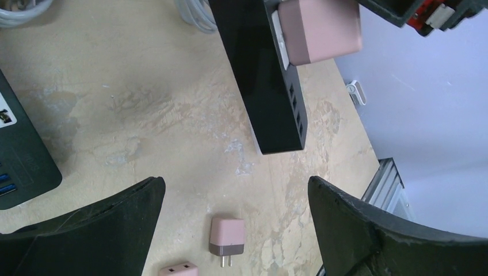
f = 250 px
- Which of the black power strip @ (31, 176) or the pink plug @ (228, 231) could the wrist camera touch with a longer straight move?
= the pink plug
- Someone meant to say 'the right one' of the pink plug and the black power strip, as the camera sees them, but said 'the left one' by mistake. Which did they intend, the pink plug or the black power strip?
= the pink plug
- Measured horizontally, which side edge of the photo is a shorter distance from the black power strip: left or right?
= left
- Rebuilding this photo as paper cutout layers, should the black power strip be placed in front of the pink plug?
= yes
